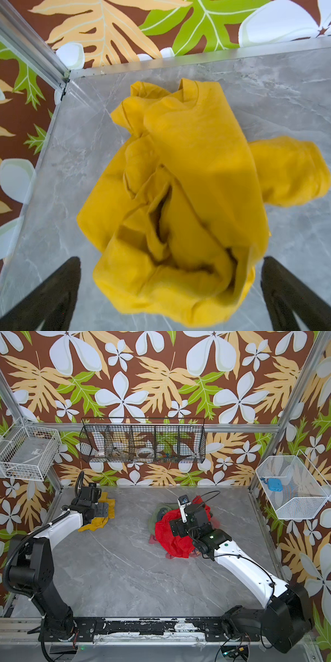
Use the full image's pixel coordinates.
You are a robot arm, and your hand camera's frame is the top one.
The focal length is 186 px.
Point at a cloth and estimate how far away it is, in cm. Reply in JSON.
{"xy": [192, 186], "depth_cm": 12.5}
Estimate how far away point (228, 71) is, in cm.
27.5
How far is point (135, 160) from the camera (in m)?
0.184
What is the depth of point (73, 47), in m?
0.347
